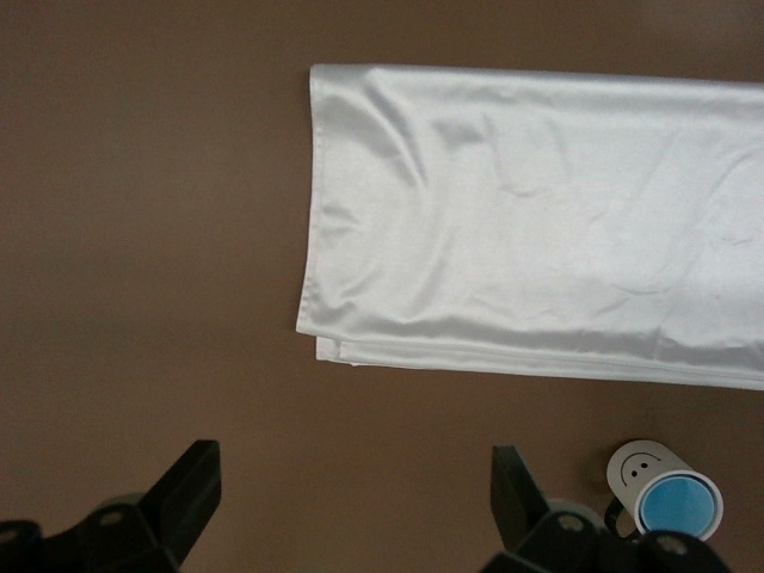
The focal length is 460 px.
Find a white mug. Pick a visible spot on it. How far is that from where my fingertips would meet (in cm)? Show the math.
Where the fingertips would meet: pixel (356, 466), depth ≈ 16.4 cm
White mug: pixel (664, 494), depth ≈ 50.1 cm
Ahead = object depth − fingertip depth = 50.1 − 16.4 = 33.7 cm
Right of the fingertips ≈ 31.5 cm
Down from the fingertips ≈ 16.0 cm
Distance = √(ahead² + right² + down²) = √(33.7² + 31.5² + 16.0²) = 48.8 cm
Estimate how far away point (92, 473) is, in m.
0.612
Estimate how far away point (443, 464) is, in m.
0.591
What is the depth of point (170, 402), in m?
0.594
